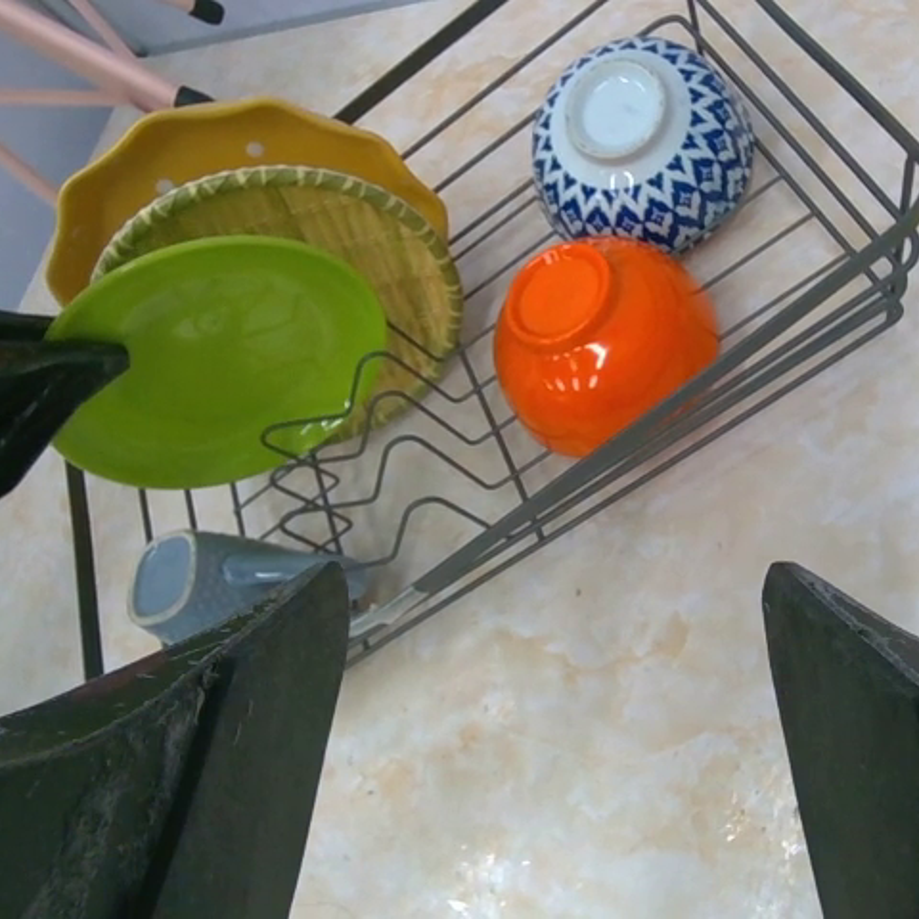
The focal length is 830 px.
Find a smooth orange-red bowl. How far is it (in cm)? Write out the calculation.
Position in the image: (609, 330)
Edge pixels: (507, 395), (681, 268)
Size in pixels = √((681 - 507)² + (395 - 268)²) = 215 px
True size ≈ 9.8 cm
Depth = focal length × true size / size in pixels = 830 × 9.8 / 215 = 37.8 cm
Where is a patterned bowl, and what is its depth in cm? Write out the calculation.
Position in the image: (642, 134)
Edge pixels: (535, 127), (753, 156)
Size in pixels = √((753 - 535)² + (156 - 127)²) = 220 px
True size ≈ 10.9 cm
Depth = focal length × true size / size in pixels = 830 × 10.9 / 220 = 41.1 cm
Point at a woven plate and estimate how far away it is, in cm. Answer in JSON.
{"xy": [293, 201], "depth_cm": 37.0}
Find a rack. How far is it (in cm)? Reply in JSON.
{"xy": [433, 498], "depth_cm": 45.4}
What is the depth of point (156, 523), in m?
0.55
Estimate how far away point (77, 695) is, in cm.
8.8
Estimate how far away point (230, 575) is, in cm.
36.5
